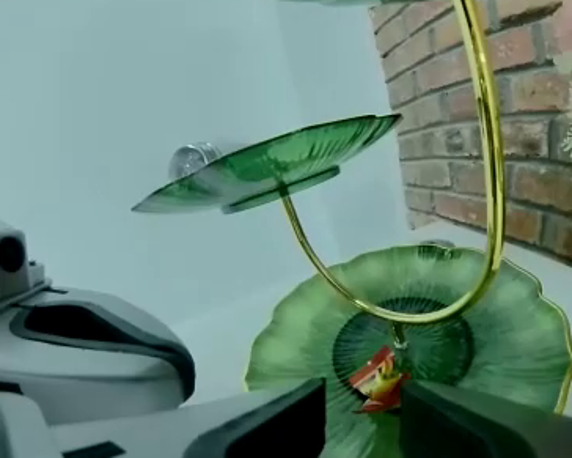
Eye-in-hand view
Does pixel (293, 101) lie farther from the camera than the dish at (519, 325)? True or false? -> true
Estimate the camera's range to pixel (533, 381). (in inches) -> 2.7 inches
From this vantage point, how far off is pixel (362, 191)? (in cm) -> 53.3 centimeters
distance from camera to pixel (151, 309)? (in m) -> 0.659 meters
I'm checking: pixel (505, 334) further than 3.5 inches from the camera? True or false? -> true
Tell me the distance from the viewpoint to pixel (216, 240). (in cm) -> 61.3 centimeters
